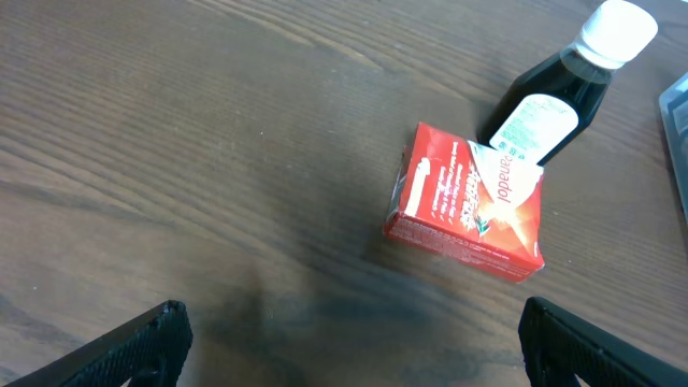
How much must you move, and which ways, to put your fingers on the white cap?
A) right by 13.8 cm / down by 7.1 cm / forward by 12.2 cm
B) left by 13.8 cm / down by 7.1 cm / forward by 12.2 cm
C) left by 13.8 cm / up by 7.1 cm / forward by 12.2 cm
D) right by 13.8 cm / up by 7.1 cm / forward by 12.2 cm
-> D)
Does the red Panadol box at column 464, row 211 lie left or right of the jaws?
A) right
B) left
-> A)
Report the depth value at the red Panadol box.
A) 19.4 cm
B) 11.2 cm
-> A)
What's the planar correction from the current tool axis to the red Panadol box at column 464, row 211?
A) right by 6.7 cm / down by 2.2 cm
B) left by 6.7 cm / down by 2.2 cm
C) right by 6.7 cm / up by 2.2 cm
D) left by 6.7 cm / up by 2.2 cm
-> A)
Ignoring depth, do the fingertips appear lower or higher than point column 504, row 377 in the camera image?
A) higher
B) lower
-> A)
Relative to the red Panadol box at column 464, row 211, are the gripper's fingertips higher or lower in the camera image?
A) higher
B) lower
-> B)
